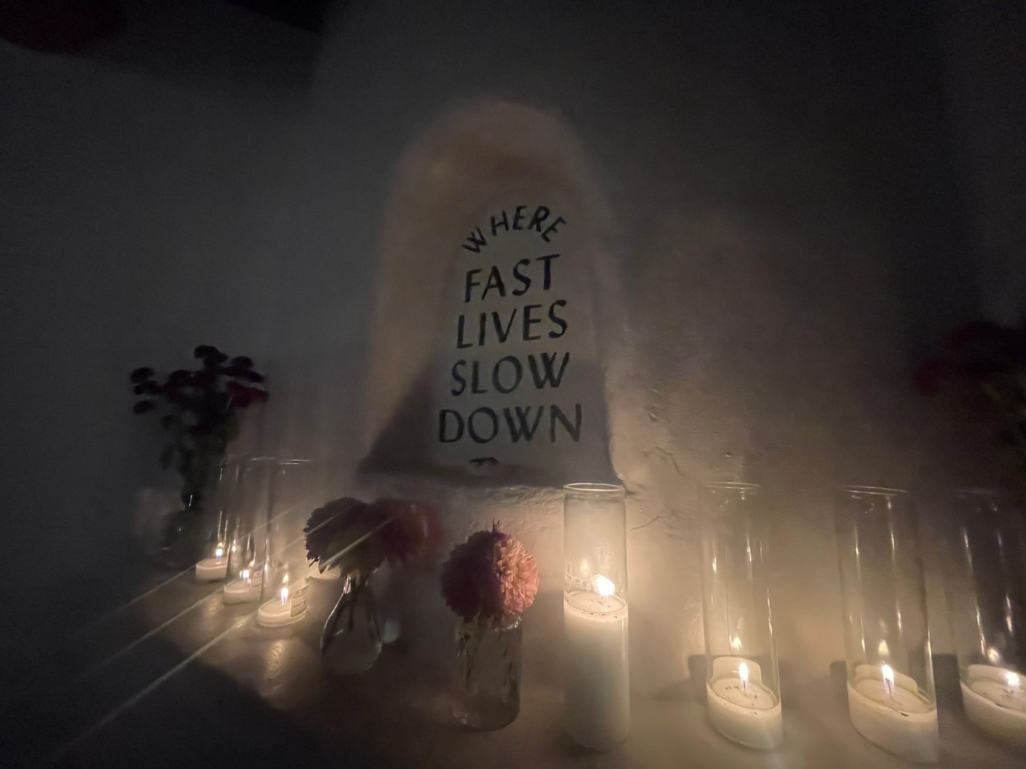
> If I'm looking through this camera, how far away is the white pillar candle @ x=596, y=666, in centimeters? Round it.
48 cm
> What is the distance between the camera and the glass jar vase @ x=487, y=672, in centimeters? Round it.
52 cm
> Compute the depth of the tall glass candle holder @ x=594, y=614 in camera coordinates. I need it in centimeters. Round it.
50 cm
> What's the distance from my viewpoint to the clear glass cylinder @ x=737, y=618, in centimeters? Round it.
52 cm
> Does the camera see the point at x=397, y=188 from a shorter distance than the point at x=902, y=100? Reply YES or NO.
NO
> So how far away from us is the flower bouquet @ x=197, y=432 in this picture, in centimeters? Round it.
89 cm
